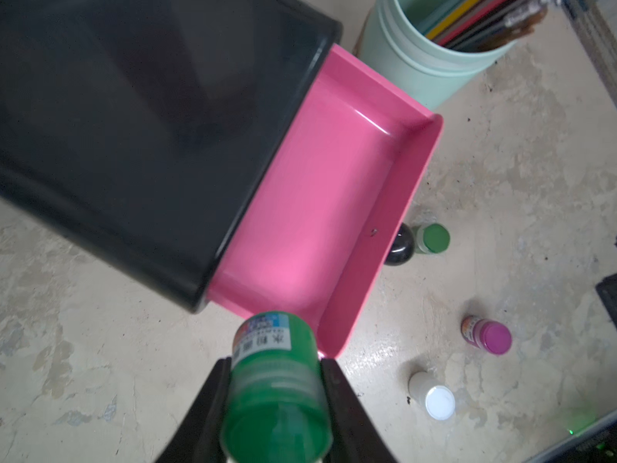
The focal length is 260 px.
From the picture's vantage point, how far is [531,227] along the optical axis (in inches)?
14.59

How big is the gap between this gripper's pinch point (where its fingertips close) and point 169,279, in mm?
71

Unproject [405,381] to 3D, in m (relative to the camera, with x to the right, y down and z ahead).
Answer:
(0.113, 0.166, 0.327)

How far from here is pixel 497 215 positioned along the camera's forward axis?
1.195 feet

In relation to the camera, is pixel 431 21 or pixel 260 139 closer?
pixel 260 139

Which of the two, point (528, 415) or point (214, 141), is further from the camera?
point (528, 415)

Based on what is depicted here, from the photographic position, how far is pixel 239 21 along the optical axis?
13.6 centimetres

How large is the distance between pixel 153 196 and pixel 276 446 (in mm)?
115

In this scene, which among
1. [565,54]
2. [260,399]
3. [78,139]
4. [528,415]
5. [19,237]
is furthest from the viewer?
[565,54]

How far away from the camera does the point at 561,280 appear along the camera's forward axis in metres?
0.37

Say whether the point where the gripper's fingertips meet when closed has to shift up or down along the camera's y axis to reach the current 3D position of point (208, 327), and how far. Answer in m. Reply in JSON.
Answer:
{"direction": "down", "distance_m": 0.057}

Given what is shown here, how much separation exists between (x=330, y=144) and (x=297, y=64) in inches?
2.52

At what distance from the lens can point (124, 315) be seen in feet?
0.92

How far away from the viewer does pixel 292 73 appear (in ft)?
0.46

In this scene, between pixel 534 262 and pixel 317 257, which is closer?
pixel 317 257

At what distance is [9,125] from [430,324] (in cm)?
40.6

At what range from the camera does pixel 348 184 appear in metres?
0.20

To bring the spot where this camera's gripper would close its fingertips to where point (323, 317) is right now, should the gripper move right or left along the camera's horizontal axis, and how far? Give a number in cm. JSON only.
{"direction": "right", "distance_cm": 2.1}

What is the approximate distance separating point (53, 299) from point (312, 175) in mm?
326

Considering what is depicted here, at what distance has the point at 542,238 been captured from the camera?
372mm

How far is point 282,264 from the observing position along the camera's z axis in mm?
185

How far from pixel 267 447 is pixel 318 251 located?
0.428 ft

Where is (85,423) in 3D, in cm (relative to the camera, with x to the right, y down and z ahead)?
(-24.8, 20.1, 26.5)

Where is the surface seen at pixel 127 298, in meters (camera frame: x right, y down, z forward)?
(-0.211, 0.073, 0.282)

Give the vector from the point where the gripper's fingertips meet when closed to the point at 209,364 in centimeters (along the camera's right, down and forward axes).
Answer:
(-10.4, 9.6, 19.5)

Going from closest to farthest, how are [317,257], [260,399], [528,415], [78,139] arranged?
[260,399] → [78,139] → [317,257] → [528,415]

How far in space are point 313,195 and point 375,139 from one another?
0.208ft
